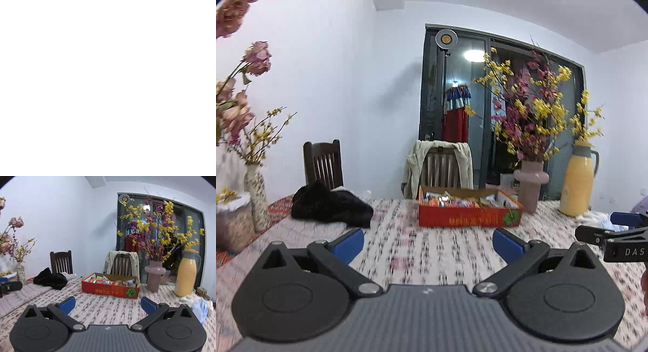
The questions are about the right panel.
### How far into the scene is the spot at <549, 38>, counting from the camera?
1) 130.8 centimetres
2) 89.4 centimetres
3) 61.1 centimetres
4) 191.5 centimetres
4) 191.5 centimetres

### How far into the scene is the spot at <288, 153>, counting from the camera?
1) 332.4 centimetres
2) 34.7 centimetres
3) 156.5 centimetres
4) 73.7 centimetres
4) 73.7 centimetres

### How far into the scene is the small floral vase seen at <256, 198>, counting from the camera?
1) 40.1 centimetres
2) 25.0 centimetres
1) 40.1 centimetres

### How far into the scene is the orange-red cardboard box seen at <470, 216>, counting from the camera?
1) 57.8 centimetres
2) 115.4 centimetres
1) 57.8 centimetres

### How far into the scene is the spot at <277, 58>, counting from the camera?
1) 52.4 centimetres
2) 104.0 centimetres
1) 52.4 centimetres

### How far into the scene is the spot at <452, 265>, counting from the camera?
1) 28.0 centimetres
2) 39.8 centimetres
2) 39.8 centimetres

